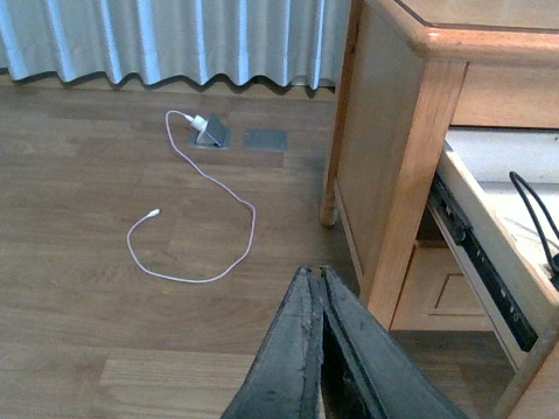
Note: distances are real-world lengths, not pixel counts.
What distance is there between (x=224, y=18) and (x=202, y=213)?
77.6 cm

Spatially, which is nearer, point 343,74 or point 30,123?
point 343,74

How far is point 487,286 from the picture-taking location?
15.22 inches

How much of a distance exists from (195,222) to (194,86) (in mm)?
803

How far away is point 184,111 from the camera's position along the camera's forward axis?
1467 millimetres

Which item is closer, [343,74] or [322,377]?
[322,377]

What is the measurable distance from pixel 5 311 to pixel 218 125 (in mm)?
769

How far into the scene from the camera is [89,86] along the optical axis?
1.60m

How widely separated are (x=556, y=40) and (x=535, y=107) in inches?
2.66

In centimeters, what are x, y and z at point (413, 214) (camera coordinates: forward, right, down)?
(50.9, 14.5, 0.5)

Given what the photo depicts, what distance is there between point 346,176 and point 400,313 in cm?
28.7

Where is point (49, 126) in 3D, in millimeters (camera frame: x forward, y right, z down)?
(1340, -680, -245)

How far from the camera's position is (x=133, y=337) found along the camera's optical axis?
752mm

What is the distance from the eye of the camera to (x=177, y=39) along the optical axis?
1.53m

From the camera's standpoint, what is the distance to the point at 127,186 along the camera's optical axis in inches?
43.49

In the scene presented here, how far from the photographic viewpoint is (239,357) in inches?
28.67

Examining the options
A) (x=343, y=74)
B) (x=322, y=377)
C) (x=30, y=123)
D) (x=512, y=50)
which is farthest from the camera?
(x=30, y=123)

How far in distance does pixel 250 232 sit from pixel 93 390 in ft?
1.41

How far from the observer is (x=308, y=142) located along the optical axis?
1329 millimetres

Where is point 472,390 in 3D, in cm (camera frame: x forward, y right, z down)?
(68.8, 27.8, 26.1)

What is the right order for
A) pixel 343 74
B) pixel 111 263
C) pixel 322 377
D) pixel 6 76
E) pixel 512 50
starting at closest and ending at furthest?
pixel 322 377, pixel 512 50, pixel 343 74, pixel 111 263, pixel 6 76

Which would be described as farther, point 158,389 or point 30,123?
point 30,123

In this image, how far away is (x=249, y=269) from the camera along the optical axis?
0.89 metres
